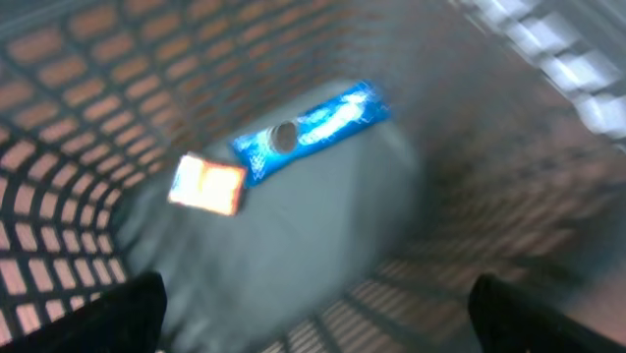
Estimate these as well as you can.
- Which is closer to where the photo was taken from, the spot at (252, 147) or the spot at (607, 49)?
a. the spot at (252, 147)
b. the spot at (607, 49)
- b.
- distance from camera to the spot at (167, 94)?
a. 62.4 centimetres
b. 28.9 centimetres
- b.
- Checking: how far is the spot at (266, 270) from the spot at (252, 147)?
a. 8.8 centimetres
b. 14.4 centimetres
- b.
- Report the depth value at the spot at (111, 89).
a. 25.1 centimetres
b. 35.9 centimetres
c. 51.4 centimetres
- a.
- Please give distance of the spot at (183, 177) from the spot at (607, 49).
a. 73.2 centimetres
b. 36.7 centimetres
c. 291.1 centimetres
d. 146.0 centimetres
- b.
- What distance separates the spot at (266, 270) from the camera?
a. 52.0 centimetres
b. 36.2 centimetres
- b.
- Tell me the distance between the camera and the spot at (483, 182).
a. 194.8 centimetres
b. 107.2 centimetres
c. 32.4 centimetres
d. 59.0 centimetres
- c.
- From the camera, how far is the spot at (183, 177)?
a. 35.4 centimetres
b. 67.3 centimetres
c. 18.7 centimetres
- a.
